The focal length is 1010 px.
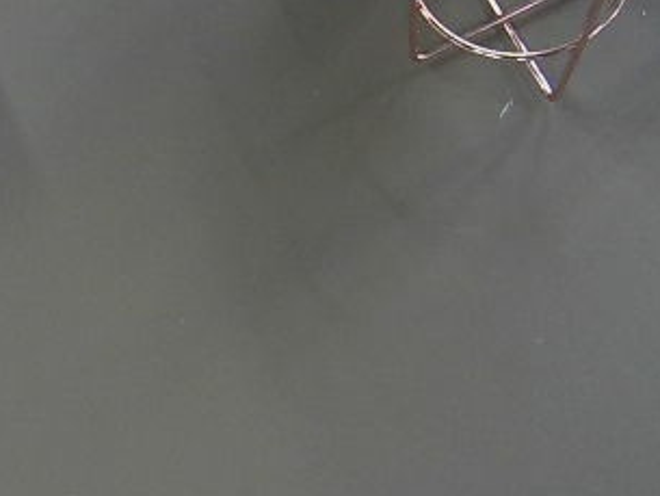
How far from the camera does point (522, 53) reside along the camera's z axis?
411 mm

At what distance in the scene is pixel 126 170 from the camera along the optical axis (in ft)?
1.461

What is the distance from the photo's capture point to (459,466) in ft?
1.338

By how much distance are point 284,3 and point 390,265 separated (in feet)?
0.430

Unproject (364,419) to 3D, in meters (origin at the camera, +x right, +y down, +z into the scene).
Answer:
(0.014, 0.070, 0.414)

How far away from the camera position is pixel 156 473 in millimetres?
414

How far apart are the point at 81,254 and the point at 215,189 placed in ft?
0.216

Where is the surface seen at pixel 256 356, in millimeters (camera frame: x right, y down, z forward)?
(-31, 46, 423)

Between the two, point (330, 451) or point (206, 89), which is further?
point (206, 89)

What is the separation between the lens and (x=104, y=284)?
43.4 centimetres

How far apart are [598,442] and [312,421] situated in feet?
0.371

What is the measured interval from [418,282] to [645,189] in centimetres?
10.1

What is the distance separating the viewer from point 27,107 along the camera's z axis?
0.455 metres

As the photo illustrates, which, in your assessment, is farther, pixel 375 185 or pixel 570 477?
pixel 375 185

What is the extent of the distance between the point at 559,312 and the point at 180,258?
0.526 ft

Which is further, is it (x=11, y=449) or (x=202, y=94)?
(x=202, y=94)

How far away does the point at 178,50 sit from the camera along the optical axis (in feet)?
1.498

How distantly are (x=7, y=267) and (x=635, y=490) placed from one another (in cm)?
27.8

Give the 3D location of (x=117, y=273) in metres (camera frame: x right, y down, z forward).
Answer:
(-0.093, 0.011, 0.435)

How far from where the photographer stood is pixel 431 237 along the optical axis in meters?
0.430

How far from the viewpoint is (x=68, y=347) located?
16.88 inches
